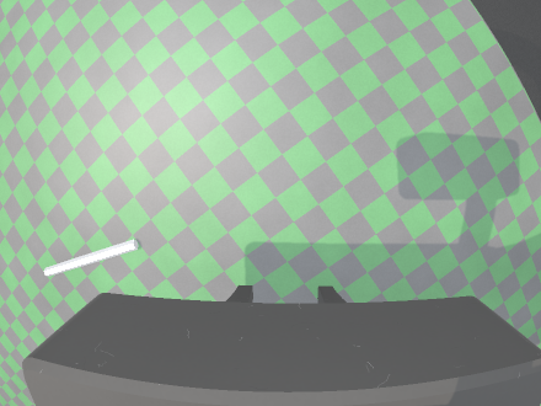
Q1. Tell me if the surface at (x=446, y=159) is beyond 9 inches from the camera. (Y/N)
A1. N

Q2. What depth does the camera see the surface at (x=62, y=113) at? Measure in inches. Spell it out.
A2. five inches

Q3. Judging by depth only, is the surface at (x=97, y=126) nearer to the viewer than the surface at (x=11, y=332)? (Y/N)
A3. Y

